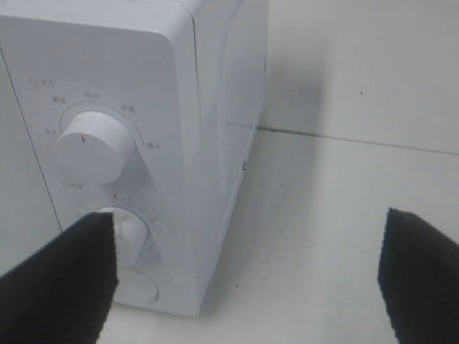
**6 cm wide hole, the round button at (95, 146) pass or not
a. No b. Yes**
b

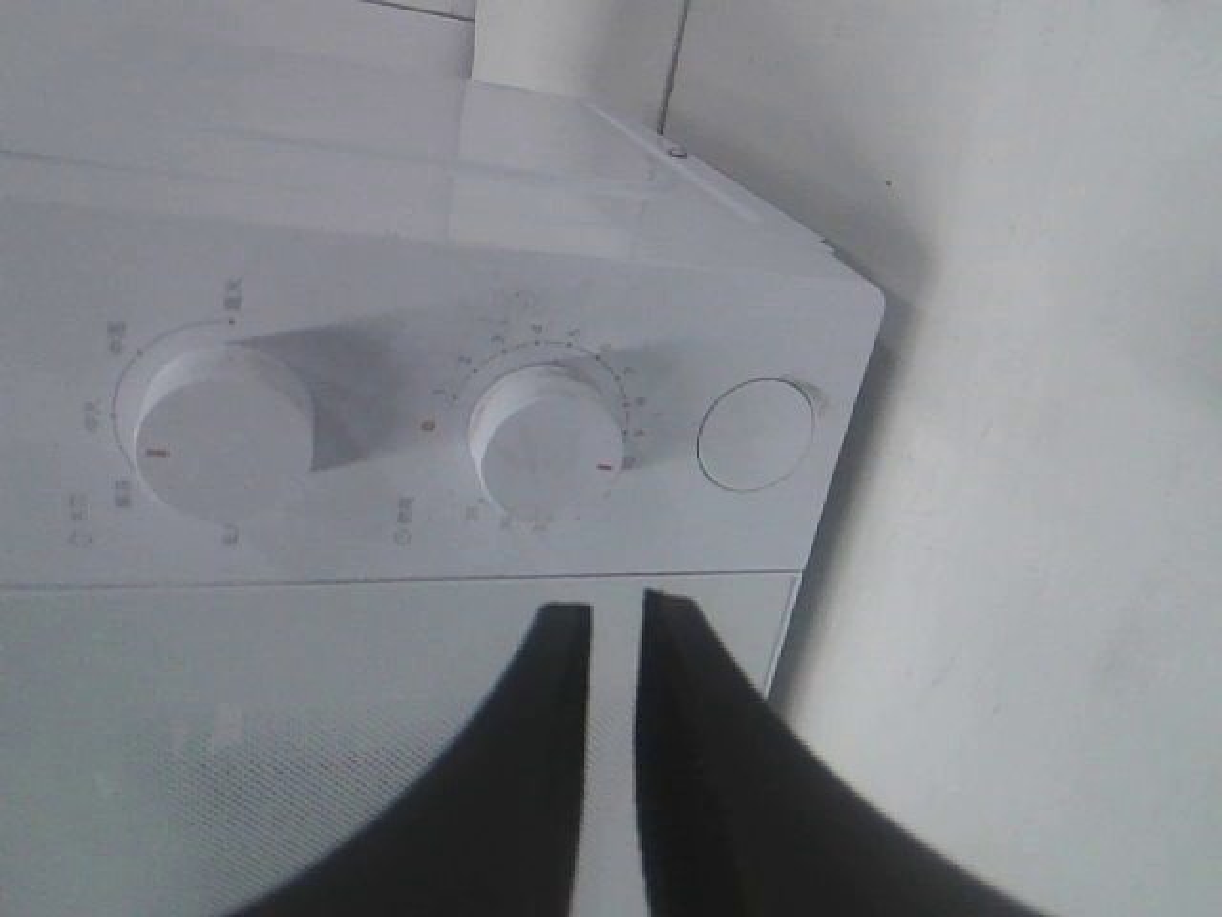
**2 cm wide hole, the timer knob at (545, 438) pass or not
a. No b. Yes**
a

